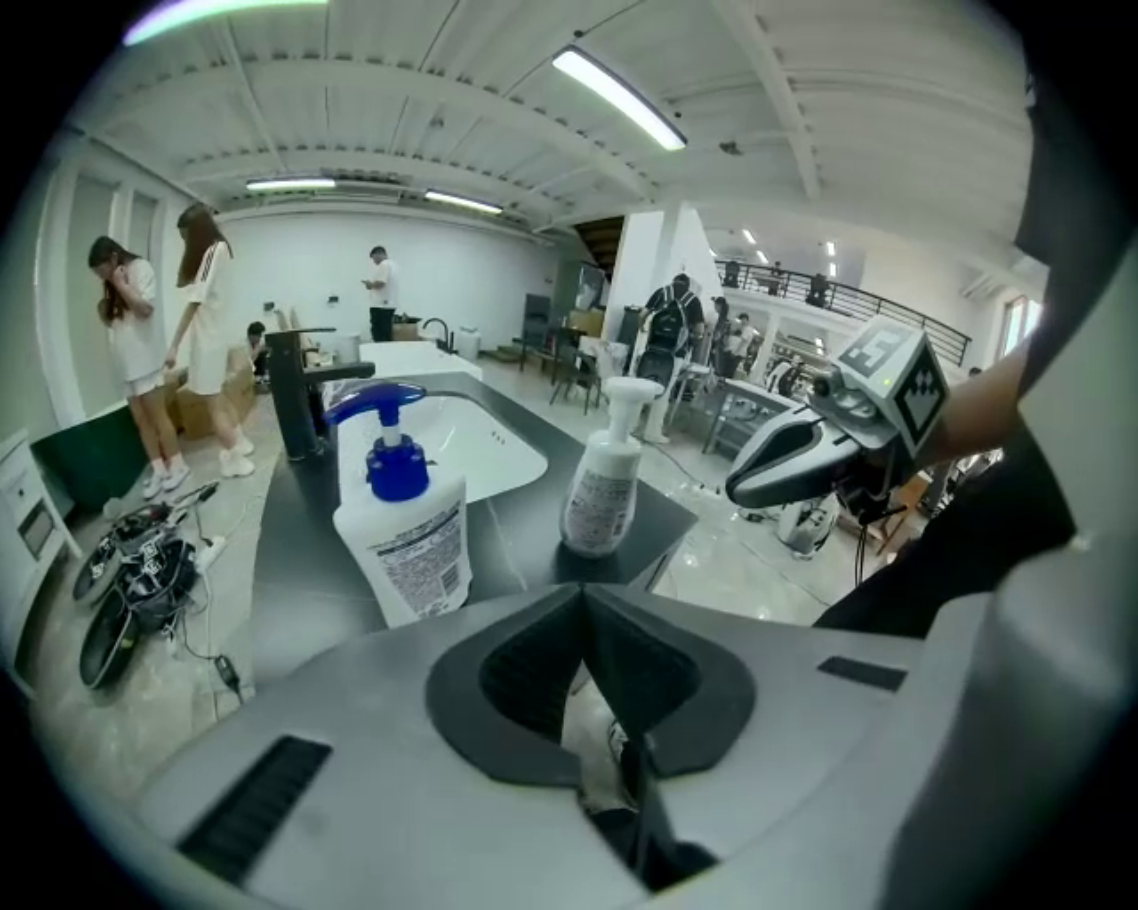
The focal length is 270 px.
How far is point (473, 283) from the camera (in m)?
4.428
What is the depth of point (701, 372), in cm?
267.1
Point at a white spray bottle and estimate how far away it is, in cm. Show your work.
Position in the image: (605, 484)
Opposite edges: (581, 456), (637, 474)
Span in the image = sqrt((637 - 581)^2 + (474 - 456)^2) = 59 px
True span: about 5.1 cm
Depth = focal length * true span / span in the image = 270 * 5.1 / 59 = 23.3 cm
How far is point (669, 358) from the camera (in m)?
2.254
